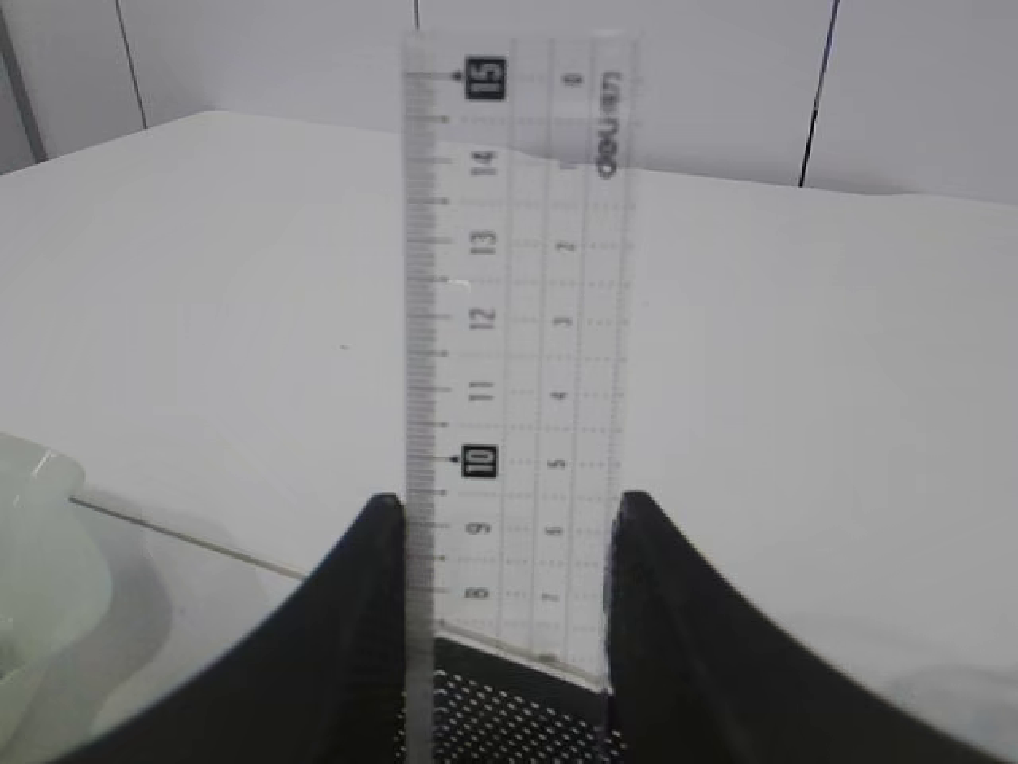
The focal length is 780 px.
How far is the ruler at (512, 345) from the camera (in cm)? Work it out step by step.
Actual span ~ 8.8 cm
Endpoints: (505, 648), (520, 40)
Span in the image = sqrt((520 - 505)**2 + (648 - 40)**2) = 608 px
Distance = focal length * actual span / span in the image = 780 * 8.8 / 608 = 11.3 cm
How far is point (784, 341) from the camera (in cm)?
47.0
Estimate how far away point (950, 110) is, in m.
0.648
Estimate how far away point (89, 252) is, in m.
0.588
